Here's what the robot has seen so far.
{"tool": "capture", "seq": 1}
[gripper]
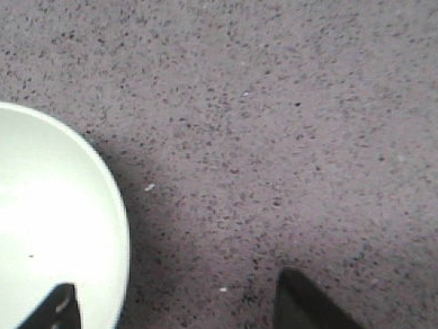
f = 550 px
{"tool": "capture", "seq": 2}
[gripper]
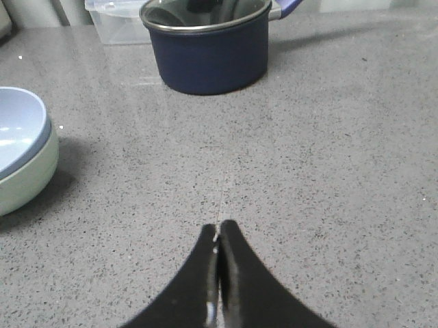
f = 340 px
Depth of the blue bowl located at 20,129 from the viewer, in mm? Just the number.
364
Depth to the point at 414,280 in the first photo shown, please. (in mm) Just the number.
250
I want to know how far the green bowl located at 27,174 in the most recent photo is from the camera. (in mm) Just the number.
289
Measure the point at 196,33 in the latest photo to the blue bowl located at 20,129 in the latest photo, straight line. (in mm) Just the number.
218
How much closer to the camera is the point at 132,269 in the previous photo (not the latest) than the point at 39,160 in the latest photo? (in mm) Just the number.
43
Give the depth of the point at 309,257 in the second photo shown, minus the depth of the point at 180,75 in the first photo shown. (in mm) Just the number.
-39
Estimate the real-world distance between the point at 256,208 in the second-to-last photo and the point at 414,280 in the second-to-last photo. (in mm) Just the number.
74
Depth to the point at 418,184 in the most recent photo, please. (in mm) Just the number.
297
